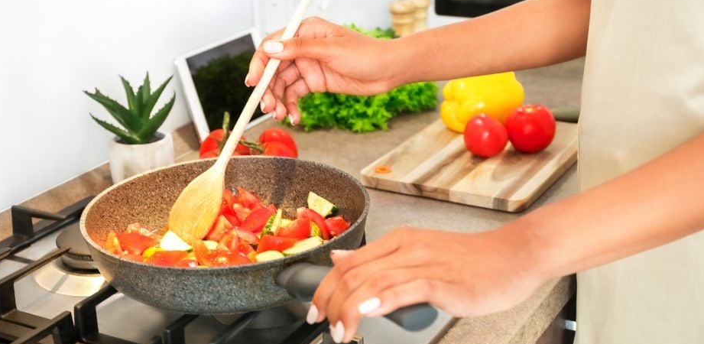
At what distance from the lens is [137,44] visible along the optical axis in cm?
141

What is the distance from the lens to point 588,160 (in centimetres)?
105

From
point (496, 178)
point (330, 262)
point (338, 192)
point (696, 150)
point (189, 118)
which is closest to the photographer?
point (696, 150)

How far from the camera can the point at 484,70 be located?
1.14 m

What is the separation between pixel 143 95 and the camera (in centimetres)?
127

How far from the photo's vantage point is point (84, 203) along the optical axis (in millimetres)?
1240

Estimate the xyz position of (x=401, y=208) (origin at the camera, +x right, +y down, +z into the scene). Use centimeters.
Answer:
(7, 5, 128)

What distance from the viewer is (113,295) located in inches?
40.7

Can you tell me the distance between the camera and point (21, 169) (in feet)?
4.12

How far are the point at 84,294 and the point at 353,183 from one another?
352 mm

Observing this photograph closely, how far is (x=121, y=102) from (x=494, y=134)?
606 millimetres

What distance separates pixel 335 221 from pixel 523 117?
49 cm

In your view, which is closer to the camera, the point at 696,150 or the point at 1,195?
the point at 696,150

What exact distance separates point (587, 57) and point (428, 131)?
0.55 m

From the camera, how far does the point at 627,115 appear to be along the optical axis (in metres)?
0.97

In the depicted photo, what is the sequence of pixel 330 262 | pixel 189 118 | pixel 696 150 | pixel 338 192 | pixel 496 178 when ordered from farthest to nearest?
pixel 189 118 > pixel 496 178 > pixel 338 192 > pixel 330 262 > pixel 696 150

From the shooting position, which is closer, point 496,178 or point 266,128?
point 496,178

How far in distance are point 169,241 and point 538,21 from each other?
0.54 m

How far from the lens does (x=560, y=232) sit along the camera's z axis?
681mm

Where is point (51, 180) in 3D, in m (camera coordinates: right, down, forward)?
(-0.45, 0.01, 1.31)

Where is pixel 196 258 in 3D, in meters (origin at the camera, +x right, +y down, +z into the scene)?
(-0.17, 0.10, 0.97)

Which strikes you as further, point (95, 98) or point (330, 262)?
point (95, 98)

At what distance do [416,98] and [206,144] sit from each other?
0.47 metres
